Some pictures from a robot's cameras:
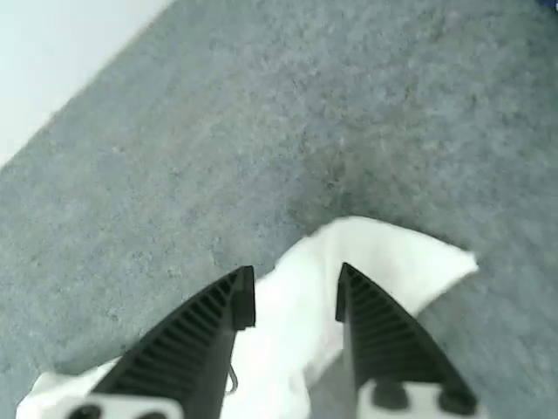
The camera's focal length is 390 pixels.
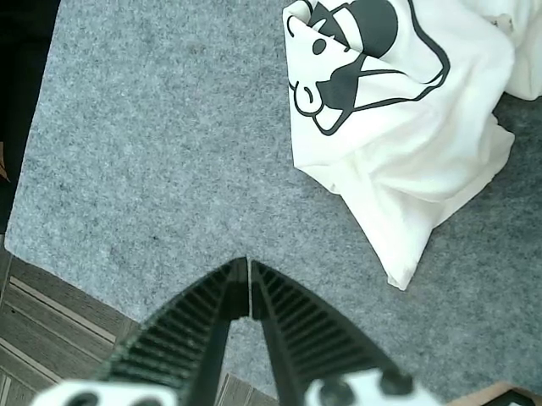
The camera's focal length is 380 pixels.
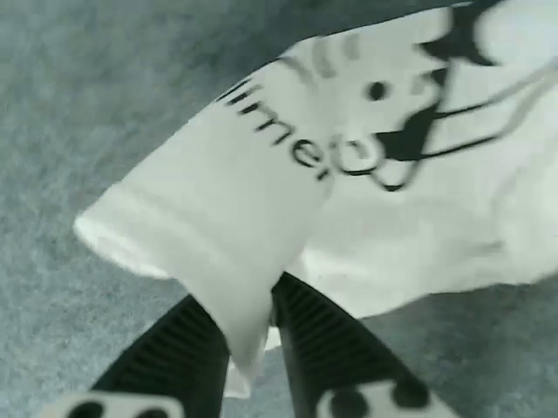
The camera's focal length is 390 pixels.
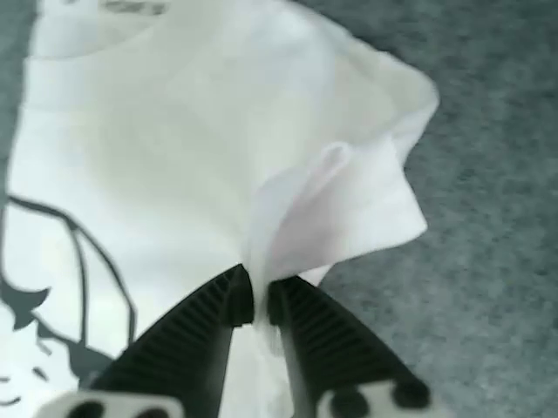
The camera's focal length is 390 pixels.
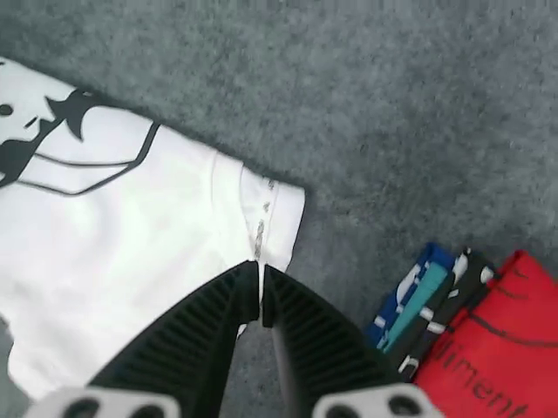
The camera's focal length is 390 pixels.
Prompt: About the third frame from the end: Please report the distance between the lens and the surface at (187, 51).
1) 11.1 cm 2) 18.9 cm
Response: 2) 18.9 cm

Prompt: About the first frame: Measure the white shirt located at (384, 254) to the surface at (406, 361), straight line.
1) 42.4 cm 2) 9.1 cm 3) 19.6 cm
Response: 3) 19.6 cm

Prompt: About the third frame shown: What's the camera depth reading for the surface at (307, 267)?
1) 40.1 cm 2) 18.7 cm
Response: 2) 18.7 cm

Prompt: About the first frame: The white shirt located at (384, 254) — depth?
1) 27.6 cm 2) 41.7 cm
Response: 1) 27.6 cm

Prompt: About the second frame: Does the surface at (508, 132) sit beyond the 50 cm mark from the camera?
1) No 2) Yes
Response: 1) No

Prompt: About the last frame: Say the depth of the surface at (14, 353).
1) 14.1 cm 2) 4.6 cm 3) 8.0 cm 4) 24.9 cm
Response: 4) 24.9 cm

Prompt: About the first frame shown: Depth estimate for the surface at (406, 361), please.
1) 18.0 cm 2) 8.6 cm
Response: 2) 8.6 cm

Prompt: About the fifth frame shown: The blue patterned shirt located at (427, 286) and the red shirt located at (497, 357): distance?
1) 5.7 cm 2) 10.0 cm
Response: 1) 5.7 cm

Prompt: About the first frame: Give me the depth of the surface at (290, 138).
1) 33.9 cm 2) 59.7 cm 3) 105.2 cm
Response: 1) 33.9 cm

